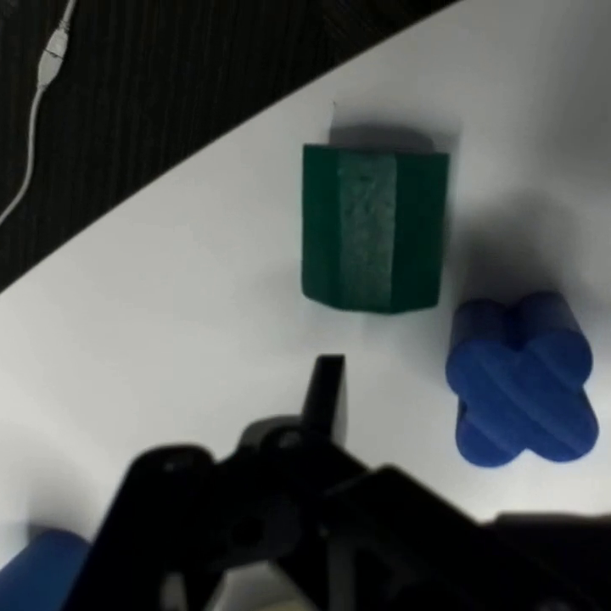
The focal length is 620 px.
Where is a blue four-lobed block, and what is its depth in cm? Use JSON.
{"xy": [523, 393], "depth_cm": 16.0}
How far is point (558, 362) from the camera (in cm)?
15.9
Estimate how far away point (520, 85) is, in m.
0.17
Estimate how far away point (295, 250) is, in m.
0.19
